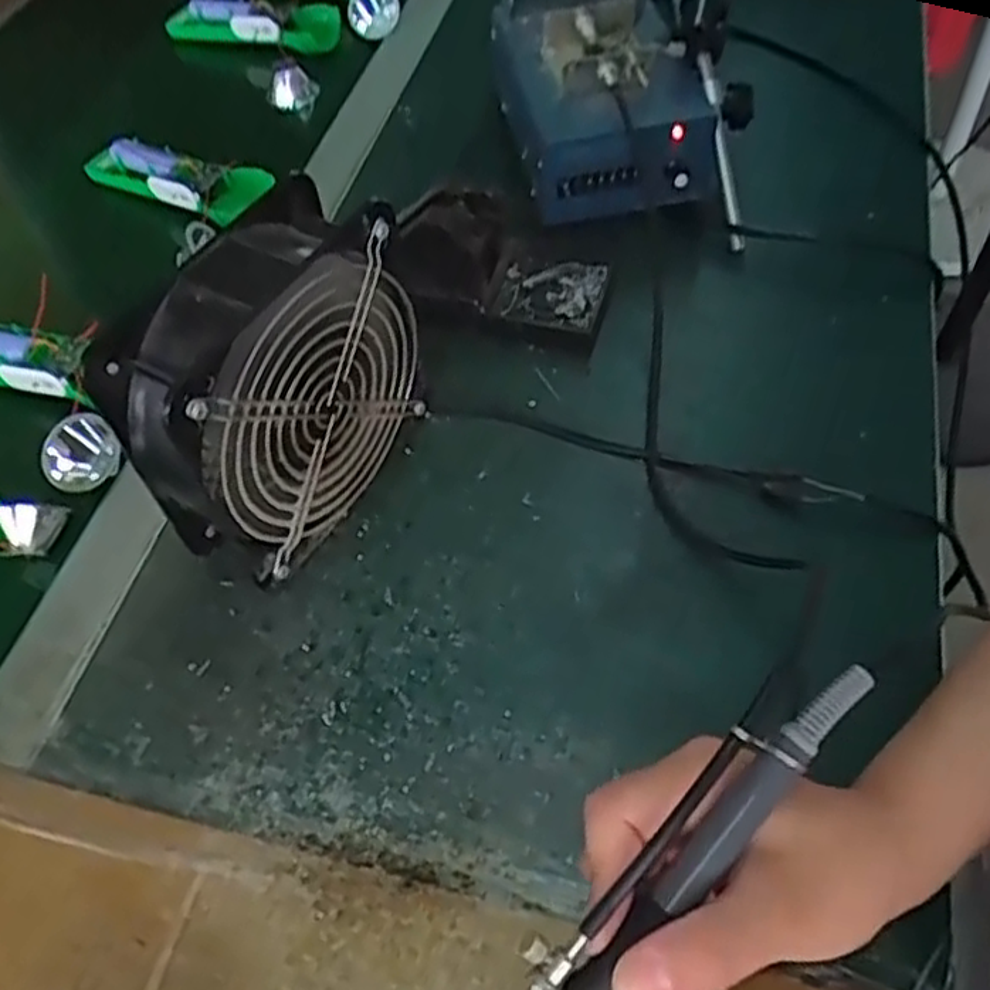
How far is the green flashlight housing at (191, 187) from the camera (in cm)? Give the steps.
Opposite edges: (88, 161), (255, 201)
Real size: about 11.0 cm
Size in pixels = sqrt((255 - 88)^2 + (201 - 161)^2) = 172 px
Focal length: about 900 px
Depth = focal length * real size / size in pixels = 900 * 11.0 / 172 = 57.6 cm
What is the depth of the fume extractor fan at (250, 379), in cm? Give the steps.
Opposite edges: (118, 439), (393, 210)
Real size: about 16.9 cm
Size in pixels = sqrt((393 - 118)^2 + (439 - 210)^2) = 358 px
Depth = focal length * real size / size in pixels = 900 * 16.9 / 358 = 42.5 cm
